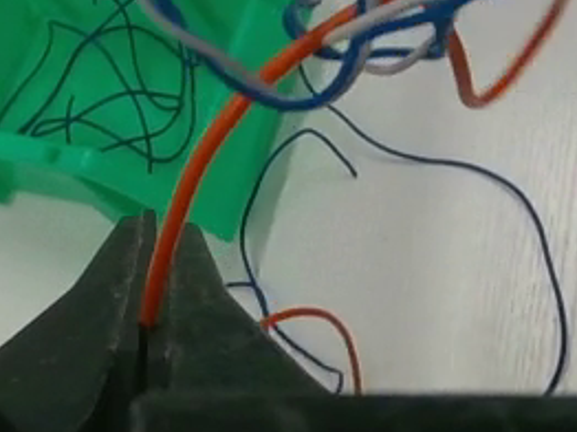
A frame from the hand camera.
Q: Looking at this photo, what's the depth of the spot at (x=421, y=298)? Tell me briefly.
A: Relative to the camera, the spot at (x=421, y=298) sits at a depth of 33.4 centimetres.
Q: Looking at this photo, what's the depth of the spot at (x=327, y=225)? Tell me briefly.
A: Relative to the camera, the spot at (x=327, y=225) sits at a depth of 35.8 centimetres.
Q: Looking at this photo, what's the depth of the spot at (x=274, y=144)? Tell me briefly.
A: Relative to the camera, the spot at (x=274, y=144) sits at a depth of 38.3 centimetres.
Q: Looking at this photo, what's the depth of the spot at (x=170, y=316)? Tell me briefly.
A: Relative to the camera, the spot at (x=170, y=316) sits at a depth of 9.8 centimetres.
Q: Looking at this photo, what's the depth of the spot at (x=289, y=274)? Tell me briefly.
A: Relative to the camera, the spot at (x=289, y=274) sits at a depth of 35.6 centimetres.
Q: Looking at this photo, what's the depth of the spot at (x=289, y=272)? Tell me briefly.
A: Relative to the camera, the spot at (x=289, y=272) sits at a depth of 35.6 centimetres.
